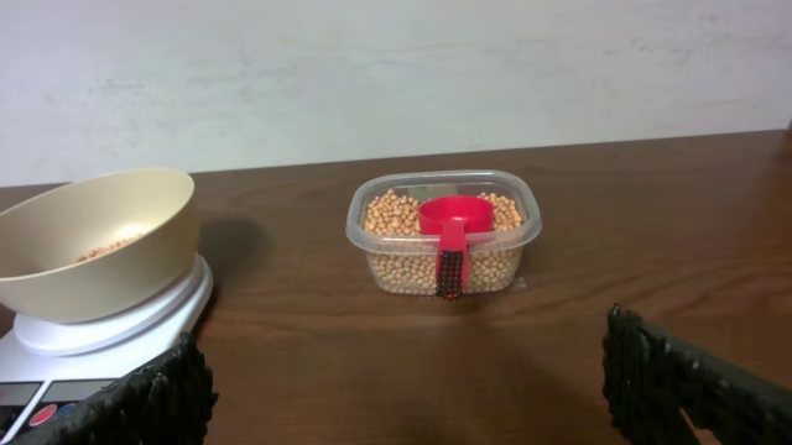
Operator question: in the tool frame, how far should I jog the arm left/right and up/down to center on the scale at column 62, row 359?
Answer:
247 millimetres left, then 146 millimetres down.
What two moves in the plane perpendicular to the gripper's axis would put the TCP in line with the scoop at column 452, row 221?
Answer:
46 millimetres right, then 64 millimetres down.
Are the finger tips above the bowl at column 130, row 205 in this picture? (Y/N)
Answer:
N.
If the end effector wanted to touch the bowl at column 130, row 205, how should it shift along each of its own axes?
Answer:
264 millimetres left, then 81 millimetres down, then 296 millimetres forward.
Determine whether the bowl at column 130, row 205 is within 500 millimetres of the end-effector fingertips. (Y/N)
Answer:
Y.
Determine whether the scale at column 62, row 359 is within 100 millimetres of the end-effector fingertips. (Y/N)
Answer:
N.
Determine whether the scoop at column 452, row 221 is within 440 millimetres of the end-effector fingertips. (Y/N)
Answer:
Y.
